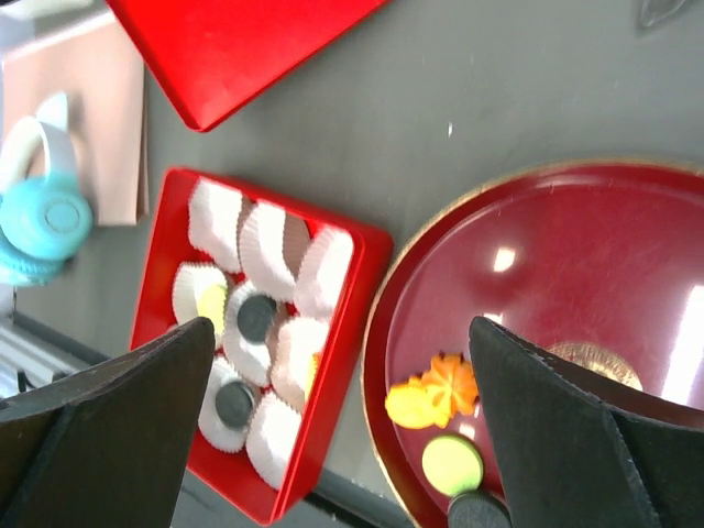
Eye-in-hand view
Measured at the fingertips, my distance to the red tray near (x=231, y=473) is 301 mm.
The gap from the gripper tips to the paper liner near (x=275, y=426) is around 273 mm.
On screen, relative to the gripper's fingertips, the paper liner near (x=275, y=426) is lower.
